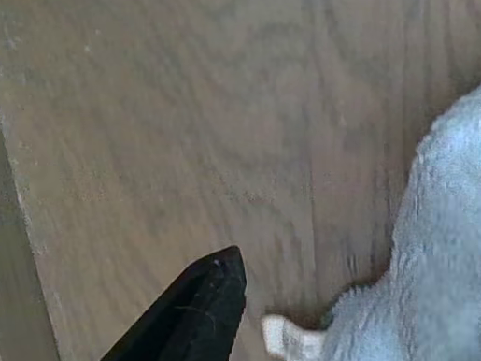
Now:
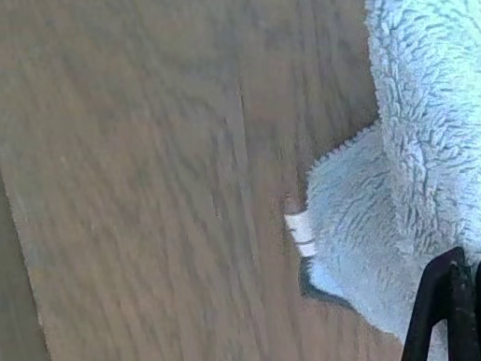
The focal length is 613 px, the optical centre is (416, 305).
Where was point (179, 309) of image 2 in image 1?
out of view
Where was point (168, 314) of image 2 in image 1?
out of view
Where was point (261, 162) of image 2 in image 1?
[329, 267]
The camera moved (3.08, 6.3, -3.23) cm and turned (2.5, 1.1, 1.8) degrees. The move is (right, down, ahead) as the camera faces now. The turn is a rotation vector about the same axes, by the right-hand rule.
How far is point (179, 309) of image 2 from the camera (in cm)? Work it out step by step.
Same point in image 1: out of view, so can't triangulate
Depth ≈ 29.8 cm
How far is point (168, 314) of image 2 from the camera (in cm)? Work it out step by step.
Same point in image 1: out of view, so can't triangulate
Depth ≈ 29.9 cm
